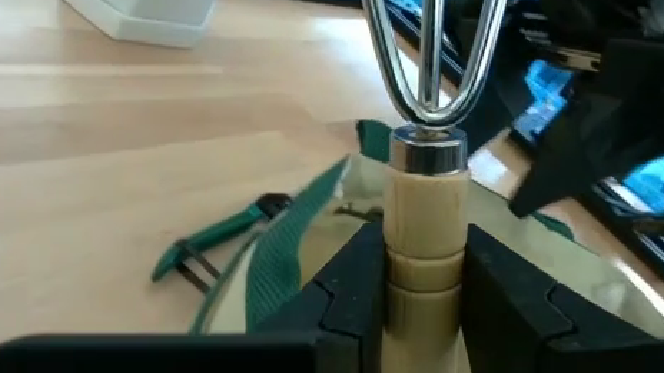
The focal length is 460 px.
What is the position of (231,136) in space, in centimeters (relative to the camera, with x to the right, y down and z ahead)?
(-8.1, -4.1, 38.5)

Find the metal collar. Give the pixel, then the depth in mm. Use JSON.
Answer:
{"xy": [425, 152], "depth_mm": 84}

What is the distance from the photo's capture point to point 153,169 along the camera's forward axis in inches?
12.87

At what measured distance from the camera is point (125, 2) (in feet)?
1.276

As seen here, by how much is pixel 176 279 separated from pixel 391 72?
227 mm

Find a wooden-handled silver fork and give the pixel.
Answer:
(425,72)

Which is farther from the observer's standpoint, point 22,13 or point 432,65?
point 22,13

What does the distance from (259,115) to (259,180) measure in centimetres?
8.4

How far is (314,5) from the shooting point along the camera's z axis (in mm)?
663

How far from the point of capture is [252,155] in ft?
1.250

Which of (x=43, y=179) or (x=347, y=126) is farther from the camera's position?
(x=347, y=126)

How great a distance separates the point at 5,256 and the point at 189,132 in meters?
0.151

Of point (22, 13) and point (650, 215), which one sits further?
point (650, 215)

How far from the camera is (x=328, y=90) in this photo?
1.663 feet

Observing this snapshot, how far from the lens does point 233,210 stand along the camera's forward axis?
1.090 ft

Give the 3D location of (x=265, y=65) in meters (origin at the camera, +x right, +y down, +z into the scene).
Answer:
(-0.069, -0.127, 0.487)

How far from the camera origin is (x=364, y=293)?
70 mm

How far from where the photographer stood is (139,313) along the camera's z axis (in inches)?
10.09

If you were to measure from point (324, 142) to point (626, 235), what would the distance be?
0.406 meters
